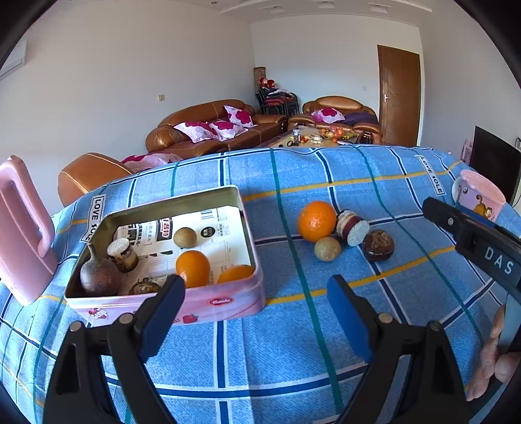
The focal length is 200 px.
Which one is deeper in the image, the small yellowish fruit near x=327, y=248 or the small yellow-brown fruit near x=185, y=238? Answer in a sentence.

Comparing the small yellow-brown fruit near x=185, y=238 with the small yellowish fruit near x=327, y=248, the object at greater depth is the small yellow-brown fruit.

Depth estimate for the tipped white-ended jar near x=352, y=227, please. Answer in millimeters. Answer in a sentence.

The tipped white-ended jar near x=352, y=227 lies at roughly 188 mm from the camera.

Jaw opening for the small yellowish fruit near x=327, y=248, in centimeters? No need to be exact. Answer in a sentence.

The real width of the small yellowish fruit near x=327, y=248 is roughly 3 cm.

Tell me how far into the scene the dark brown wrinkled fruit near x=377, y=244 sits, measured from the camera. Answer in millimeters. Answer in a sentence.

The dark brown wrinkled fruit near x=377, y=244 sits 173 mm from the camera.

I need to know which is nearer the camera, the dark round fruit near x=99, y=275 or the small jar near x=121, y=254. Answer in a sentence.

Comparing how far the dark round fruit near x=99, y=275 and the small jar near x=121, y=254 are from the camera, the nearer is the dark round fruit.

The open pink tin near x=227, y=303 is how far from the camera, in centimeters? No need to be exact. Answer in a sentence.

The camera sees the open pink tin near x=227, y=303 at a depth of 14 cm.

